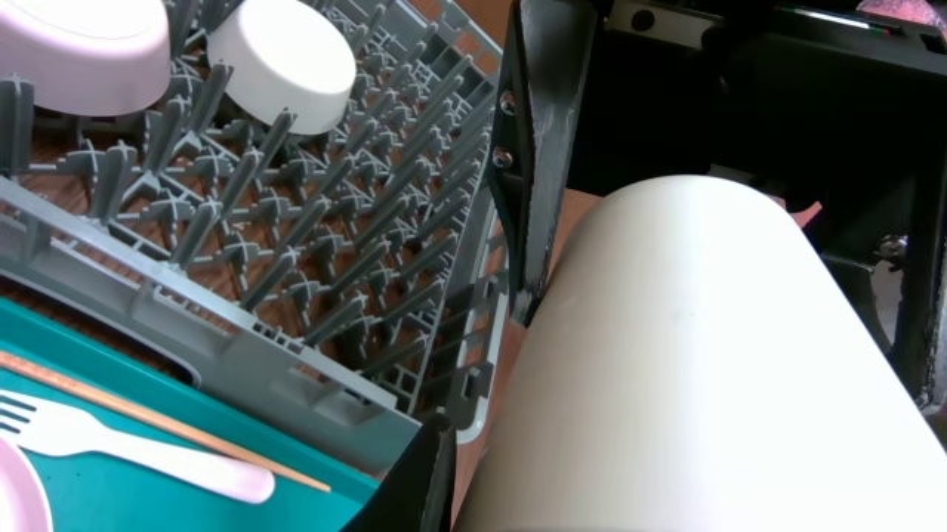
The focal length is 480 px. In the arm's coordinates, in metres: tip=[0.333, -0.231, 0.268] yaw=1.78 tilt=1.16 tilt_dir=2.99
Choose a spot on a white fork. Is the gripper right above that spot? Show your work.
White fork: pixel (56, 430)
Where the gripper would land: (469, 437)
Gap right in the image ~ -0.070 m
Gap up in the image ~ 0.040 m
Image right, in the arm's axes = (cos(yaw), sin(yaw)) = (cos(1.78), sin(1.78)) = (-0.208, 0.978)
Image up, in the arm's axes = (-sin(yaw), cos(yaw)) = (-0.978, -0.208)
Move = gap right * image right + gap up * image up = -0.070 * (-0.208, 0.978) + 0.040 * (-0.978, -0.208) = (-0.025, -0.077) m
Goal = tip + move = (0.333, -0.231) + (-0.025, -0.077) = (0.308, -0.308) m
Distance to move = sqrt((-0.025)**2 + (-0.077)**2) = 0.081 m
Lined up (within 0.02 m)? 0.081 >= 0.02, so no
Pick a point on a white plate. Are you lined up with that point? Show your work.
White plate: pixel (27, 485)
Where the gripper would land: (469, 437)
Gap right in the image ~ -0.070 m
Gap up in the image ~ 0.013 m (measured in the arm's xy plane; from this camera angle, the point appears below the landing spot)
Image right, in the arm's axes = (cos(yaw), sin(yaw)) = (cos(1.78), sin(1.78)) = (-0.208, 0.978)
Image up, in the arm's axes = (-sin(yaw), cos(yaw)) = (-0.978, -0.208)
Move = gap right * image right + gap up * image up = -0.070 * (-0.208, 0.978) + 0.013 * (-0.978, -0.208) = (0.002, -0.071) m
Goal = tip + move = (0.333, -0.231) + (0.002, -0.071) = (0.335, -0.302) m
Distance to move = sqrt(0.002**2 + (-0.071)**2) = 0.071 m
Lined up (within 0.02 m)? 0.071 >= 0.02, so no
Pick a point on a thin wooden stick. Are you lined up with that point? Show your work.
Thin wooden stick: pixel (136, 411)
Where the gripper would land: (469, 437)
Gap right in the image ~ -0.038 m
Gap up in the image ~ 0.057 m
Image right, in the arm's axes = (cos(yaw), sin(yaw)) = (cos(1.78), sin(1.78)) = (-0.208, 0.978)
Image up, in the arm's axes = (-sin(yaw), cos(yaw)) = (-0.978, -0.208)
Move = gap right * image right + gap up * image up = -0.038 * (-0.208, 0.978) + 0.057 * (-0.978, -0.208) = (-0.048, -0.049) m
Goal = tip + move = (0.333, -0.231) + (-0.048, -0.049) = (0.285, -0.280) m
Distance to move = sqrt((-0.048)**2 + (-0.049)**2) = 0.069 m
Lined up (within 0.02 m)? 0.069 >= 0.02, so no
